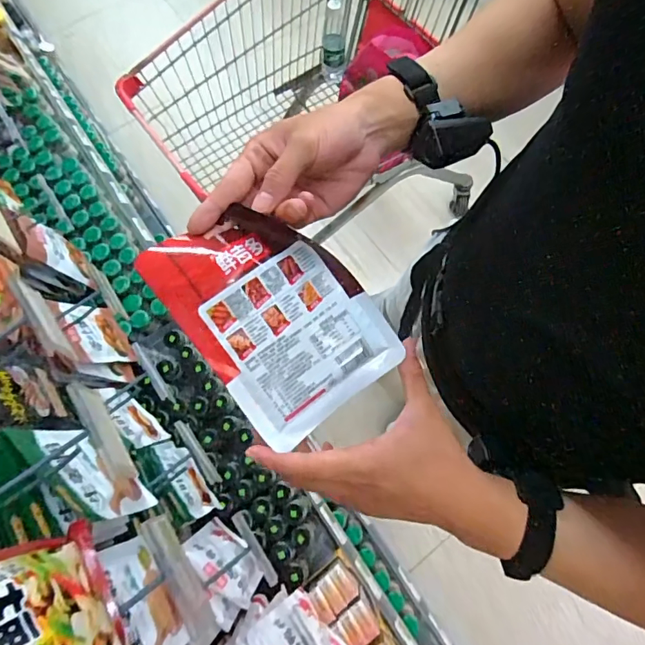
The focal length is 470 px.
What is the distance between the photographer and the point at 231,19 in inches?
36.10

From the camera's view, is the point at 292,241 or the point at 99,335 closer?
the point at 292,241

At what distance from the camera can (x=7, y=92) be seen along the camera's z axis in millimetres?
1115

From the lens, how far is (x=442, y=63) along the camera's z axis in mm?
367

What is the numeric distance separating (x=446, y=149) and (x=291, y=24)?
2.922 feet

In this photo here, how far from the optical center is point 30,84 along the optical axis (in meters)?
1.156

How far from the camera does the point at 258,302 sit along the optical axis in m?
0.352

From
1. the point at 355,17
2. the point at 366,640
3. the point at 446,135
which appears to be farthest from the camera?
the point at 355,17

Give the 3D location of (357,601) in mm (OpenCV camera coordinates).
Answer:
(65, 467, 855)

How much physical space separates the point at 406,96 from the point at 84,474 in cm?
50.3

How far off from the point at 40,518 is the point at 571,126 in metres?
0.614

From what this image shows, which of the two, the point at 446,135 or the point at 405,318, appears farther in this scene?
the point at 405,318

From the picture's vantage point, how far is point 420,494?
358 millimetres

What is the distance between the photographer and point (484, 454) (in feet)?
1.354

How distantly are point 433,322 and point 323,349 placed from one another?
0.512 feet

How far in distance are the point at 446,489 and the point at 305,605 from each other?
1.661 ft

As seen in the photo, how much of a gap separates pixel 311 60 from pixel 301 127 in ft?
3.091

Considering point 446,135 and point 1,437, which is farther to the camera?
point 1,437

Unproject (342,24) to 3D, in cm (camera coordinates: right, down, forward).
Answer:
(4.9, -73.1, 106.2)

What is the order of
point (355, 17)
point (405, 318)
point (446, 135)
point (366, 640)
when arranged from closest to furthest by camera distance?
point (446, 135)
point (405, 318)
point (366, 640)
point (355, 17)

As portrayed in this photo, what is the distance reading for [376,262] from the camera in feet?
5.136

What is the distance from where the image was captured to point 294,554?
0.900 meters

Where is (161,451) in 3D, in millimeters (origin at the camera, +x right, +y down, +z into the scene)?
(-251, 199, 795)
